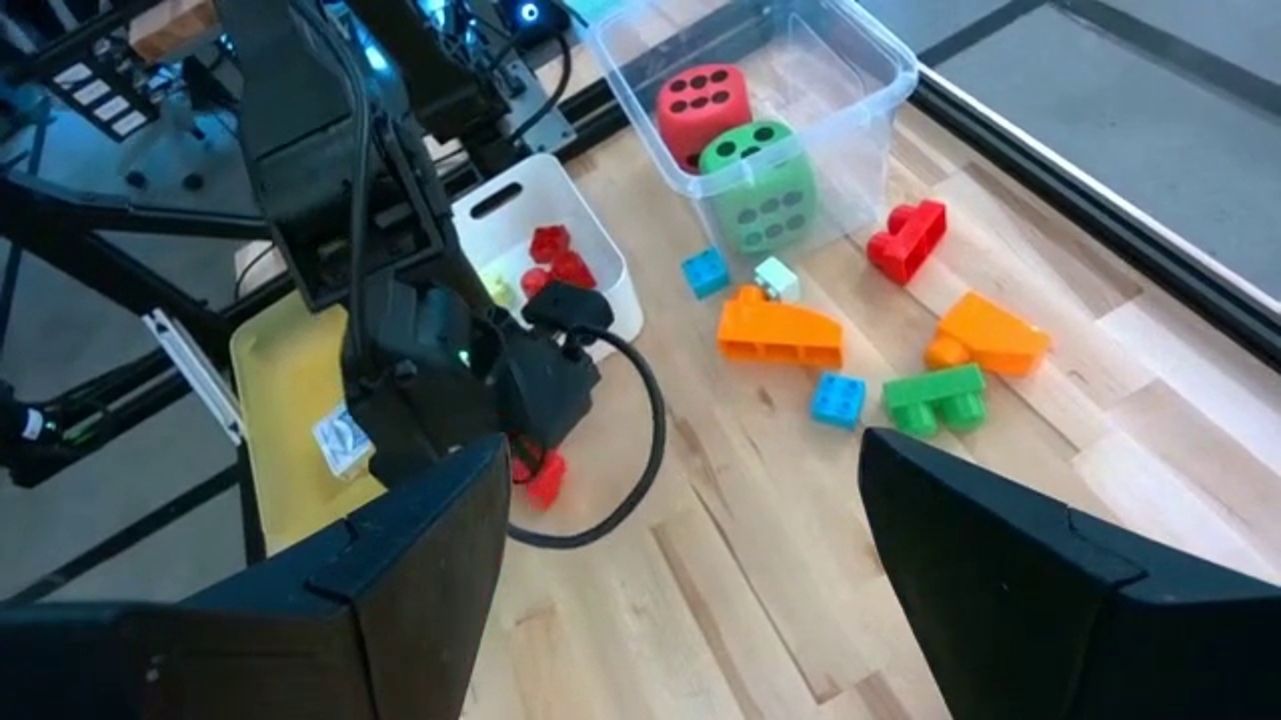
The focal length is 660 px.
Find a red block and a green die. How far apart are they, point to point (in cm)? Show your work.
Red block: at (901, 249), depth ≈ 50.2 cm
Green die: at (763, 211), depth ≈ 49.7 cm
Gap in the image plane ≈ 11.2 cm
Depth gap = 50.2 - 49.7 = 0.5 cm
Straight-line distance = sqrt(gap in the image plane^2 + depth gap^2) = sqrt(11.2^2 + 0.5^2) = 11.2 cm
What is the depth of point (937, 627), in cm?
8.5
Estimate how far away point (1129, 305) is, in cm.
45.9
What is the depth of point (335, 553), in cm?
6.6
